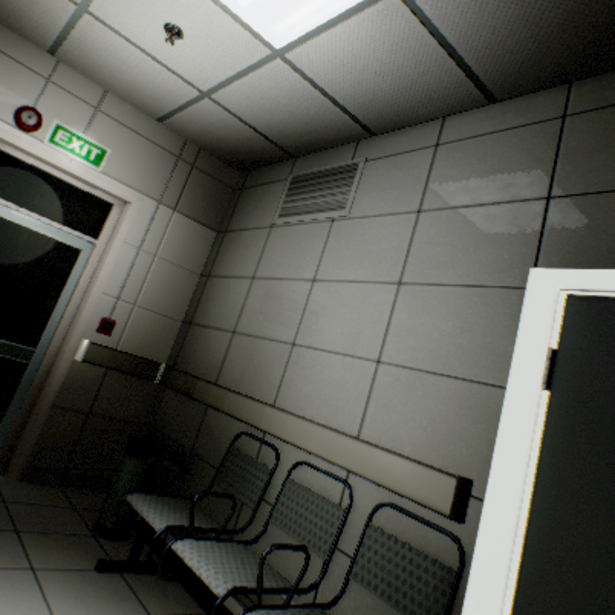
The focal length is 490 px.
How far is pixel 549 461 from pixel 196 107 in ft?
11.9

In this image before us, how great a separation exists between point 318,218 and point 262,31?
4.61ft

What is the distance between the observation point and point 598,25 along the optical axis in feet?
6.91

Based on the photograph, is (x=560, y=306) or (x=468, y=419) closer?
(x=560, y=306)

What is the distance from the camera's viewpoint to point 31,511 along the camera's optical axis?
11.9ft

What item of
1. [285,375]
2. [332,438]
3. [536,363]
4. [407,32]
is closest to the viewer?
[536,363]

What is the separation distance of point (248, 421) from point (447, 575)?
1.71 m

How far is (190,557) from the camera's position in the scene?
247 centimetres

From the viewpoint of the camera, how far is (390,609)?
2.35 metres

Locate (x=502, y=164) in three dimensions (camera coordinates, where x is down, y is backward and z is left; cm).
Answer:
(-82, -267, -111)

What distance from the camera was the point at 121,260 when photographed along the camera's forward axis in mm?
4490

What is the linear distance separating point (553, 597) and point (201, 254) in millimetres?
4012

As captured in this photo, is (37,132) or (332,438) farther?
(37,132)

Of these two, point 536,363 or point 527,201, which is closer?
point 536,363

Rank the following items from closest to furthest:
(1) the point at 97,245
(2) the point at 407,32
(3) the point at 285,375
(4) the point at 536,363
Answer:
(4) the point at 536,363
(2) the point at 407,32
(3) the point at 285,375
(1) the point at 97,245

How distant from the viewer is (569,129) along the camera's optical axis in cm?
243

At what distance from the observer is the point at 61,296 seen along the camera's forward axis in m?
4.35

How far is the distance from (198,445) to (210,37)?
297cm

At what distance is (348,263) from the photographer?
337 cm

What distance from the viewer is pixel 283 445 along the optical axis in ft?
10.6

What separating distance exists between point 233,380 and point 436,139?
2.33 metres

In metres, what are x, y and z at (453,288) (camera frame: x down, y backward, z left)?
(-0.12, -2.65, -0.80)

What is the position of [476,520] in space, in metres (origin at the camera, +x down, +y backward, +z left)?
(0.90, -2.19, -0.73)
